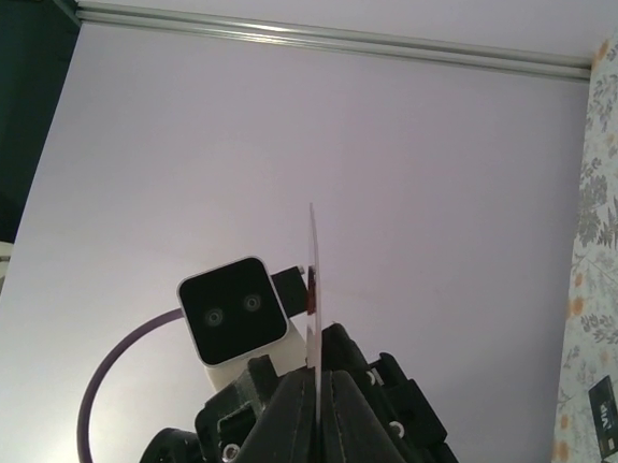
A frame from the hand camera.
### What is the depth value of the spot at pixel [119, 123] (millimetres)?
854

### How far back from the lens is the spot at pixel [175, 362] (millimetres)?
767

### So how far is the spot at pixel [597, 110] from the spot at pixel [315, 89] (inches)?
18.0

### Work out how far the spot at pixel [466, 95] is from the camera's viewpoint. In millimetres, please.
803

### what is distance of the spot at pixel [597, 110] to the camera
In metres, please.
0.704

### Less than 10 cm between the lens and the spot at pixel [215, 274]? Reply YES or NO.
NO.

